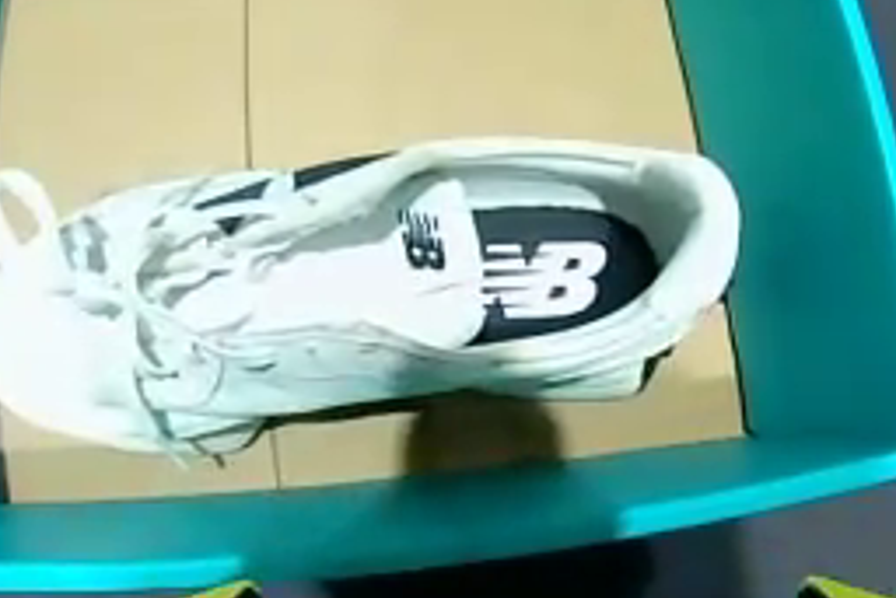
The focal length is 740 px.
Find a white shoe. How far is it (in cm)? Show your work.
Position in the image: (344, 295)
Opposite edges: (350, 165), (365, 406)
Span in pixels = sqrt((365 - 350)^2 + (406 - 165)^2) = 241 px
Physical span ≈ 7.5 cm
Distance from the camera = focal length * physical span / span in pixels = 740 * 7.5 / 241 = 23.0 cm
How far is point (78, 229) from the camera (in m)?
0.239
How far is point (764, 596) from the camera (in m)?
0.331
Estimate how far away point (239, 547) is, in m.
0.181
